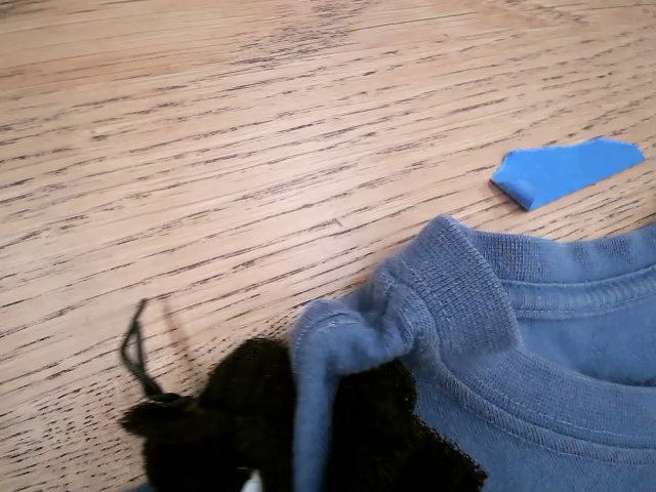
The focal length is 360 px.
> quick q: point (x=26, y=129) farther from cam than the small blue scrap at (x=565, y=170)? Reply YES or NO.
NO.
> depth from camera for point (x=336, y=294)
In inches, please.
It's 3.6 inches away.
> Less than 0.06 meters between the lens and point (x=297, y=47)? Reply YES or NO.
NO.
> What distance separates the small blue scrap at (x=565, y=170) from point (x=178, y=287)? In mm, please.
119 millimeters
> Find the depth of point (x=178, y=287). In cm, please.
Its depth is about 8.2 centimeters.
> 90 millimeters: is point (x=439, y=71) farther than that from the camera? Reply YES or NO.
YES.
